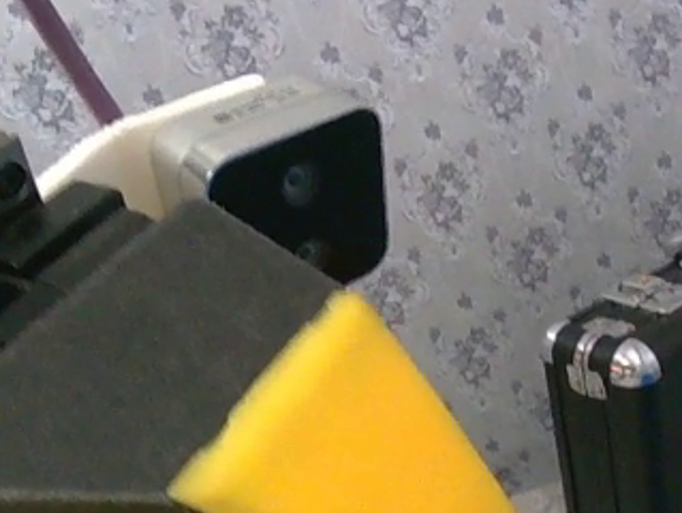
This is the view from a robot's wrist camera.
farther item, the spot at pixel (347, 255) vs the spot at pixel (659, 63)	the spot at pixel (659, 63)
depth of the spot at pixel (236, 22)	546 millimetres
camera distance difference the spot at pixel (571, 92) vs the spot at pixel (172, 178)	433 millimetres
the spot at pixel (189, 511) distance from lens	78 millimetres
